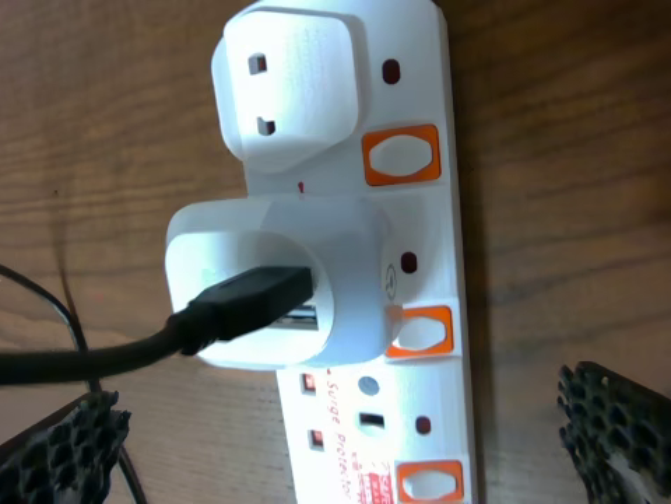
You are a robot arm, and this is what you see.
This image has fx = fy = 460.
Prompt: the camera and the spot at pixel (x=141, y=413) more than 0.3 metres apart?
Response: No

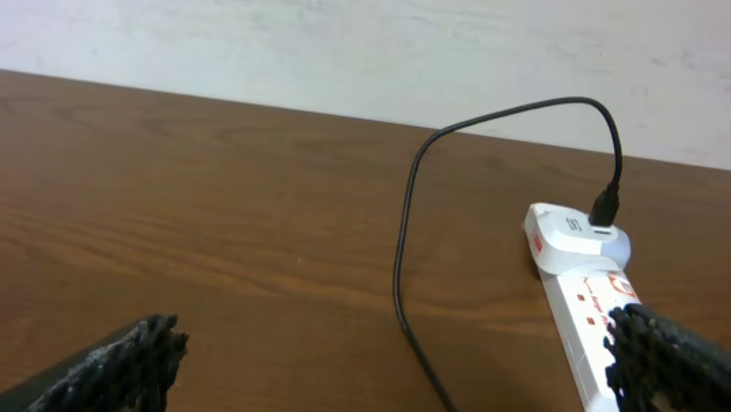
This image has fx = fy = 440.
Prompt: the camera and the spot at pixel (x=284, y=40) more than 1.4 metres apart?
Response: No

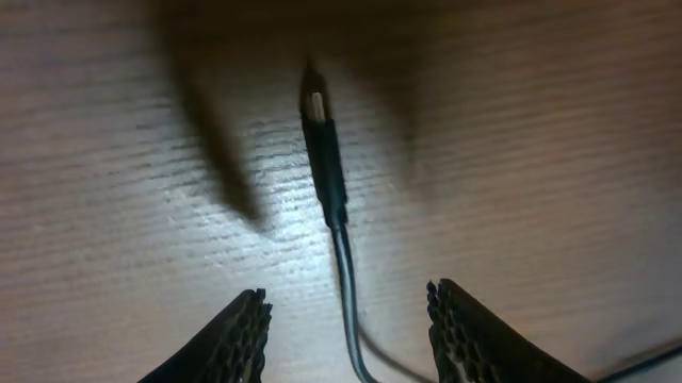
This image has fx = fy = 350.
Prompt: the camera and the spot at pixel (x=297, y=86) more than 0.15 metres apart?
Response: No

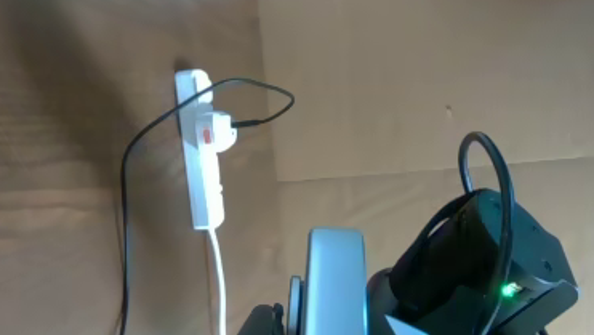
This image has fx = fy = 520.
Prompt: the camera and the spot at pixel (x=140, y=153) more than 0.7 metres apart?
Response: No

